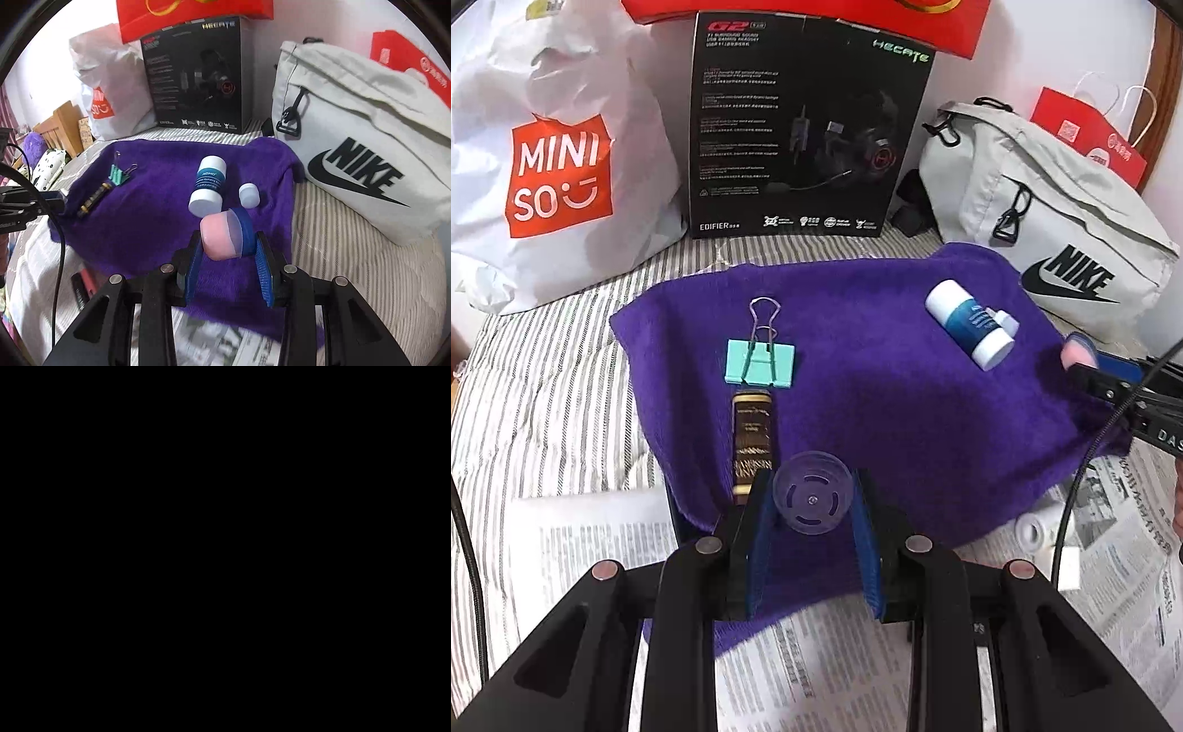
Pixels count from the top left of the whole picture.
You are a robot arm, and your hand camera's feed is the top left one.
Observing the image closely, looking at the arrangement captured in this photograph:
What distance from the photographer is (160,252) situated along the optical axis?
17.1 cm

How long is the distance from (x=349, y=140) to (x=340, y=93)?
59mm

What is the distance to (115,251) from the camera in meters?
0.170

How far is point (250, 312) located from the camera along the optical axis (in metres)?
0.126

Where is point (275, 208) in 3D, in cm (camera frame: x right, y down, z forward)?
(5.2, 2.0, 18.9)

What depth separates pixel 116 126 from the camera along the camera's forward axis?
12.90 inches

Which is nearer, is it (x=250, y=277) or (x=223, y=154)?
(x=250, y=277)

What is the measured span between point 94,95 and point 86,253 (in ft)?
1.090

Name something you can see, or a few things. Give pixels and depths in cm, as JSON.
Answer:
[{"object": "small white cap", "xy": [249, 194], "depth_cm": 19.4}, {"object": "blue lid", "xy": [247, 231], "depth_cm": 11.1}]

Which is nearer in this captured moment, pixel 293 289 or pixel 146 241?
pixel 293 289

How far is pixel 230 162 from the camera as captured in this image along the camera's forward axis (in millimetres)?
243

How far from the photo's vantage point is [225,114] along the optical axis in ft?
1.021

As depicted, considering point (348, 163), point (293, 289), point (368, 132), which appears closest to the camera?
point (293, 289)

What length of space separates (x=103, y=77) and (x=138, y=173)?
8.64 inches

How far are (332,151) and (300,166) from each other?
0.050 meters

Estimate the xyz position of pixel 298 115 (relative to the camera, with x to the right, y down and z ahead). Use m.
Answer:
(0.085, -0.094, 0.190)

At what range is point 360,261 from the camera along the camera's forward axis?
150 millimetres

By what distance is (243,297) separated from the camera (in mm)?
136
